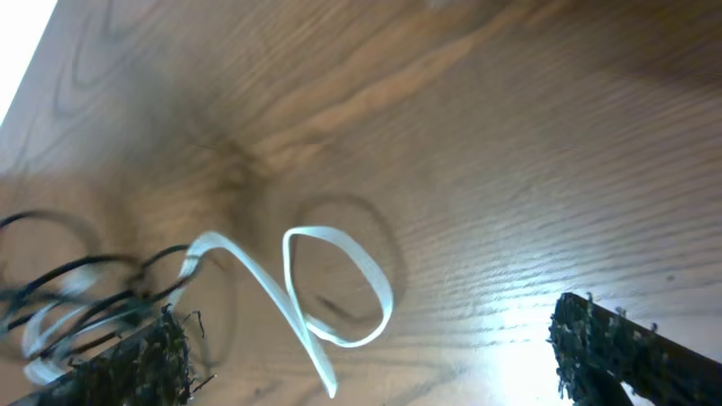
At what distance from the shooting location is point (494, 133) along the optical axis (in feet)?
0.677

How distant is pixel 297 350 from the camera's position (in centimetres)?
33.1

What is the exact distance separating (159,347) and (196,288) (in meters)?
0.352

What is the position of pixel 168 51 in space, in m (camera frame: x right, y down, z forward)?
(-0.187, -0.148, 0.358)

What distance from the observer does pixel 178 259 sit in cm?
41.4

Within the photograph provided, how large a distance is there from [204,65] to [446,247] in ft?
0.878

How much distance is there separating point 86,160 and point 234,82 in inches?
13.05

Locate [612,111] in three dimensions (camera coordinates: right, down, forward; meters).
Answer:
(0.123, -0.044, 0.175)

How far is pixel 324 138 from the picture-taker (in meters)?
0.272

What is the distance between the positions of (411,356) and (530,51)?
212mm

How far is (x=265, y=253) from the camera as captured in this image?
1.085 feet

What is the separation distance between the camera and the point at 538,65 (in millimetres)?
188

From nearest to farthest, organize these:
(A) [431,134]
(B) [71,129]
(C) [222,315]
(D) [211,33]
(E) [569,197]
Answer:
(E) [569,197], (A) [431,134], (D) [211,33], (C) [222,315], (B) [71,129]

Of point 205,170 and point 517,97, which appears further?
point 205,170

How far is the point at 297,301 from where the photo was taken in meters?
0.320

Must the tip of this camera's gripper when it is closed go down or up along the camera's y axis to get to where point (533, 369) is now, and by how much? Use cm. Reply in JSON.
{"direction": "down", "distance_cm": 6.6}

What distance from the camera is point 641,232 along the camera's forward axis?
0.582 ft

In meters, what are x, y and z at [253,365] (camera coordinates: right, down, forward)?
(-0.107, 0.168, 0.373)

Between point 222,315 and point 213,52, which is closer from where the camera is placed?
point 213,52

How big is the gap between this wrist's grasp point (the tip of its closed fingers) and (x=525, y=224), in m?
0.148

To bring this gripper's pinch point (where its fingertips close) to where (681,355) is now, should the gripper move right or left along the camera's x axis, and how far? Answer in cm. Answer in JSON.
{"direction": "right", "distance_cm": 5.5}

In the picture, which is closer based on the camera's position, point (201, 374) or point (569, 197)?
point (569, 197)

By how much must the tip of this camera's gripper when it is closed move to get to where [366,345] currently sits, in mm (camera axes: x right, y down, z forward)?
(7, 78, 191)

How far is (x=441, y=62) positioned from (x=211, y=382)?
0.421 meters

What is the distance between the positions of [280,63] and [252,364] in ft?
0.961

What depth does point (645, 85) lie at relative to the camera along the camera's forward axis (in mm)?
166

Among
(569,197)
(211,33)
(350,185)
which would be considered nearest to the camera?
(569,197)
